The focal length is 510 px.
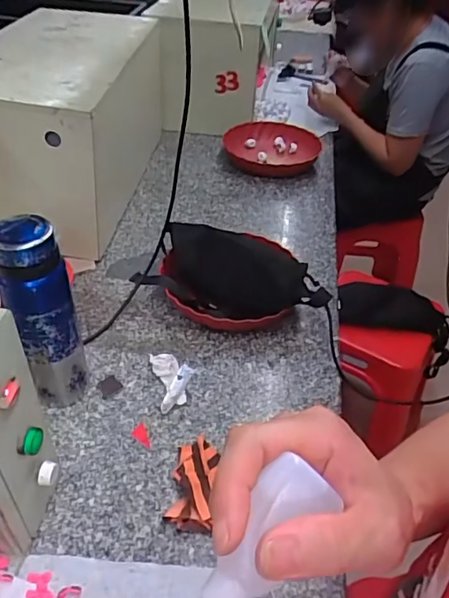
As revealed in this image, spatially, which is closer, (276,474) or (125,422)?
(276,474)

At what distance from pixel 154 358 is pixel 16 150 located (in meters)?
0.403

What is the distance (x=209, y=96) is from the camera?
4.383 feet

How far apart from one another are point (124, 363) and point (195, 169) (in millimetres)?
650

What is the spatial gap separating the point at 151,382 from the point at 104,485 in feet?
0.563

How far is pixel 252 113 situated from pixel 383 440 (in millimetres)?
982

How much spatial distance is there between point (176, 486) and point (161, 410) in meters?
0.120

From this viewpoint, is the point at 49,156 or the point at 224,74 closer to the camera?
the point at 49,156

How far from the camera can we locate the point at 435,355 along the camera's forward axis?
4.217 feet

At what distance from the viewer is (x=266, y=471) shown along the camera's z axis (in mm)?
202

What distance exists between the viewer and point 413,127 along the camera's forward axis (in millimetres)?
1360

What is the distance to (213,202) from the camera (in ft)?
3.813

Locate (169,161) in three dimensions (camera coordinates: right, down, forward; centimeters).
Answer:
(-14.1, -35.0, 131.2)

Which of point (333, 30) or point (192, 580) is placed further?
point (333, 30)

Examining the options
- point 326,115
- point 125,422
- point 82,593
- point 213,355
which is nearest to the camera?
point 82,593

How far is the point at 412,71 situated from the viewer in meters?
1.298

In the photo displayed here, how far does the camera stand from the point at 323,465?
212mm

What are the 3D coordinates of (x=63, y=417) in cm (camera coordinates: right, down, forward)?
(-22.4, 16.6, 71.2)

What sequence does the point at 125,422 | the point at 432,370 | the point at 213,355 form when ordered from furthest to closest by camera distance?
the point at 432,370, the point at 213,355, the point at 125,422

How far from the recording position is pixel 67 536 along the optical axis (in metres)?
0.590

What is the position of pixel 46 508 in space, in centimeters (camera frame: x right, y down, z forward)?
(-21.3, 25.1, 61.2)

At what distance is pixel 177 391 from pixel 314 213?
576 millimetres

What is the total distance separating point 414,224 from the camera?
170.6 centimetres
